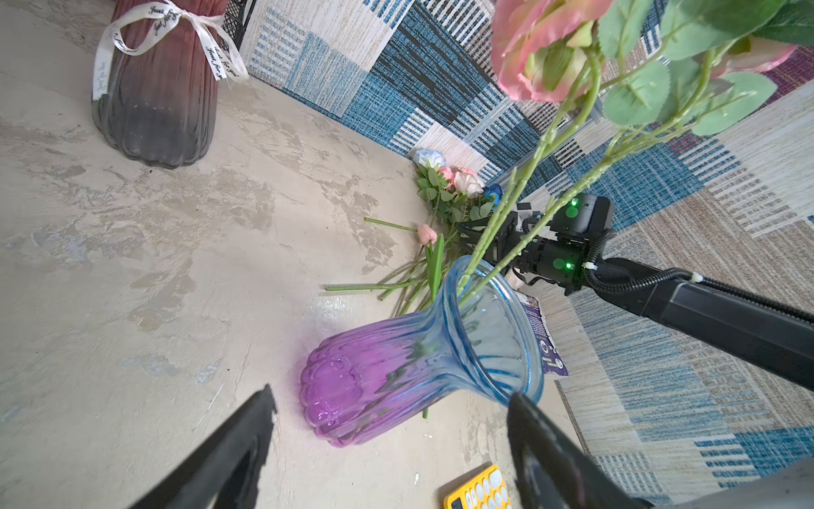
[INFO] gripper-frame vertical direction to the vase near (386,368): down
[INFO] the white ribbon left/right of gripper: left
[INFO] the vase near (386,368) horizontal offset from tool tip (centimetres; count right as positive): -0.2
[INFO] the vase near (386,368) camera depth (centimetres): 22.6
